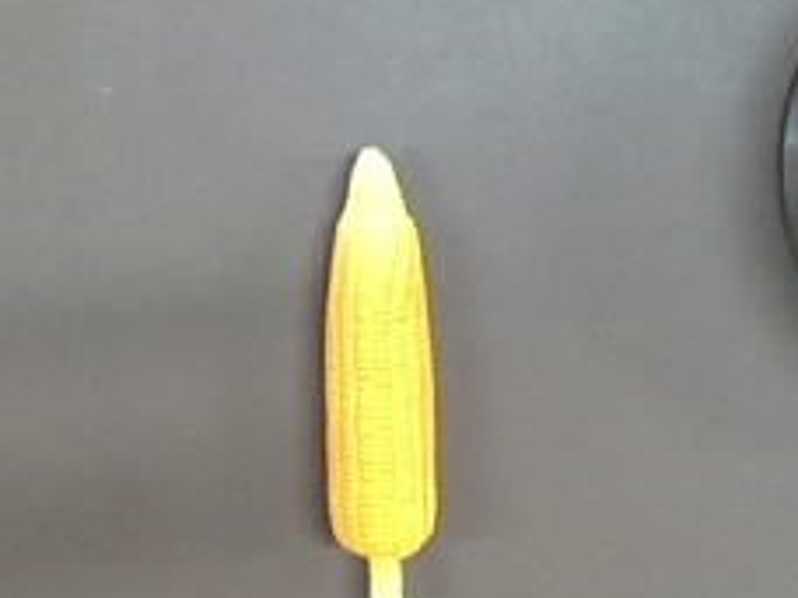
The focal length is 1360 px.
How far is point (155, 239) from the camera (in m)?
0.63
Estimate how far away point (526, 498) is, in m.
0.64
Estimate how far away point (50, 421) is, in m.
0.64
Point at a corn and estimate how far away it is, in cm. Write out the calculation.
Position in the image: (376, 285)
Opposite edges: (327, 381), (432, 381)
Apparent size = 432 - 327 = 105 px
Real size ~ 4.7 cm
Distance from the camera = focal length * real size / apparent size = 1360 * 4.7 / 105 = 60.9 cm
